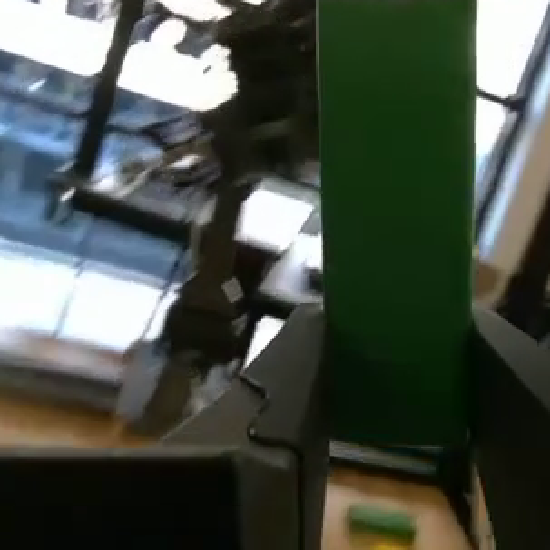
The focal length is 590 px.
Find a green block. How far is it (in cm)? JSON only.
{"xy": [396, 33], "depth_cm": 9.0}
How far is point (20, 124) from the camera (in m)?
3.073
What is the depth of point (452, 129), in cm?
9.1
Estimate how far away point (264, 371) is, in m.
0.075
